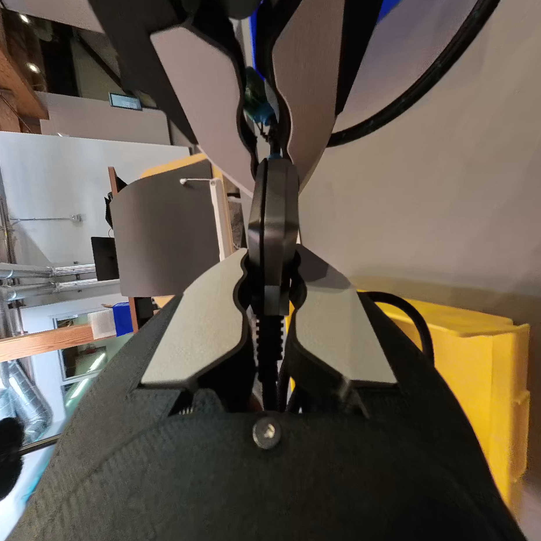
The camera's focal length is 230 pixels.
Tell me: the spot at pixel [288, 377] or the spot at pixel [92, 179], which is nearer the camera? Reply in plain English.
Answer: The spot at pixel [288, 377], by the look of it.
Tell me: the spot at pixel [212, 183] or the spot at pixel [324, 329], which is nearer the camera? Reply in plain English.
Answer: The spot at pixel [324, 329], by the look of it.
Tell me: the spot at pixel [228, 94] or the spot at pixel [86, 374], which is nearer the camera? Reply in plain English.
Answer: The spot at pixel [228, 94], by the look of it.
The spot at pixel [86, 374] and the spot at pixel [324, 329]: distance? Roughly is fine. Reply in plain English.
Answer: I'd say 456 centimetres.
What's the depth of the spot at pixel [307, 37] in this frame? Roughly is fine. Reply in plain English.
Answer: It's about 8 centimetres away.
